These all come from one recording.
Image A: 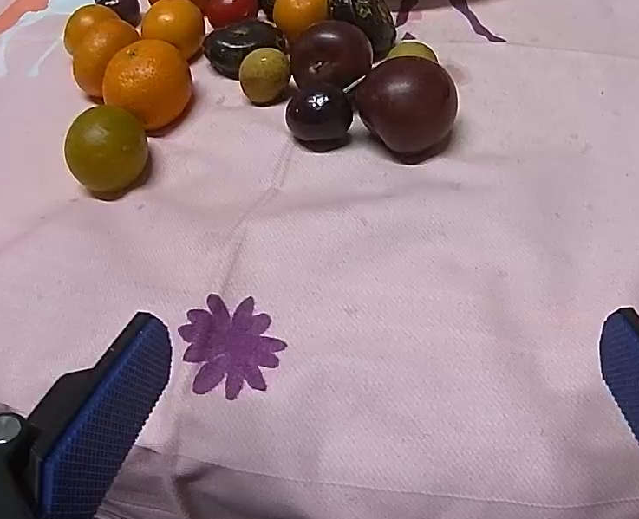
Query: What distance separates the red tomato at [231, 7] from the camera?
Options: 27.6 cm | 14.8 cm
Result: 27.6 cm
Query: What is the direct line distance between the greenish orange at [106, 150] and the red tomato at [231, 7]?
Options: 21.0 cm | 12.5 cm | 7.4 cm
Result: 12.5 cm
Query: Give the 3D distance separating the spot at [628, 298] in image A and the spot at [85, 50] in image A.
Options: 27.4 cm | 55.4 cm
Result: 27.4 cm
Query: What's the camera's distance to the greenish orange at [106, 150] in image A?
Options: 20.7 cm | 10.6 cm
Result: 20.7 cm
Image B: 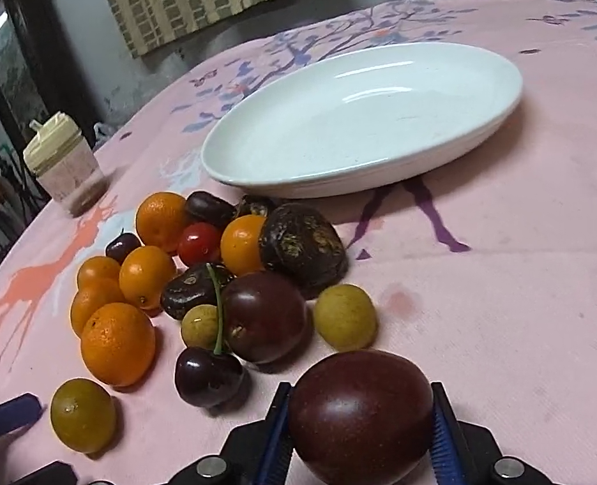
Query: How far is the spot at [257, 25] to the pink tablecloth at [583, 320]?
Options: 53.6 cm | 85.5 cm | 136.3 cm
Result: 136.3 cm
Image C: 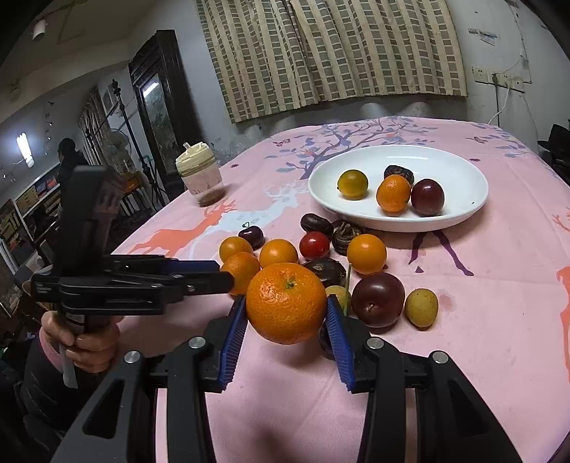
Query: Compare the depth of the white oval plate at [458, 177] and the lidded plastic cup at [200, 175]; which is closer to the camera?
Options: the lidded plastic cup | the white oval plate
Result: the white oval plate
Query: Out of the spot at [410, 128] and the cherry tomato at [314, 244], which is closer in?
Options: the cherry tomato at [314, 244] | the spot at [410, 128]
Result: the cherry tomato at [314, 244]
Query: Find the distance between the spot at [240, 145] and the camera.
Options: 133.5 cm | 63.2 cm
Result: 133.5 cm
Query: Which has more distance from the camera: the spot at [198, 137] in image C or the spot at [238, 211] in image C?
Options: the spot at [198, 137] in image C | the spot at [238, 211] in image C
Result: the spot at [198, 137] in image C
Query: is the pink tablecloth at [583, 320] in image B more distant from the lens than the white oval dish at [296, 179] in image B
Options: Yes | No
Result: No
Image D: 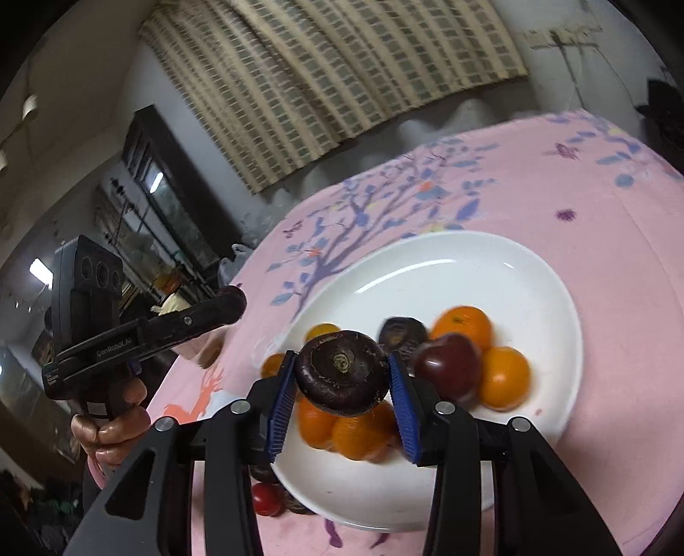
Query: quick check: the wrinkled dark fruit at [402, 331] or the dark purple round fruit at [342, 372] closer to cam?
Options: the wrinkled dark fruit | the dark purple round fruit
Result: the dark purple round fruit
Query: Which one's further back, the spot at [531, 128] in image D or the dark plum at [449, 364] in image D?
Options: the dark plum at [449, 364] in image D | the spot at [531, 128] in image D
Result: the spot at [531, 128] in image D
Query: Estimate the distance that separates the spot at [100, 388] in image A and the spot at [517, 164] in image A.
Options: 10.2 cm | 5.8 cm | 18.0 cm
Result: 18.0 cm
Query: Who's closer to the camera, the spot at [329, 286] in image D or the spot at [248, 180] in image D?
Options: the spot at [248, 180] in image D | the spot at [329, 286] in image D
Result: the spot at [329, 286] in image D
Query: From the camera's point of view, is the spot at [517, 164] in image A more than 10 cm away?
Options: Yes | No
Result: Yes
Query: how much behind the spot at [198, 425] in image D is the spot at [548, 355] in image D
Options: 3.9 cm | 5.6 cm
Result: 5.6 cm
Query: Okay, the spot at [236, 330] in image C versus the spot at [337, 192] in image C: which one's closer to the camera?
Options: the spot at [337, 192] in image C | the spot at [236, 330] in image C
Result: the spot at [236, 330] in image C
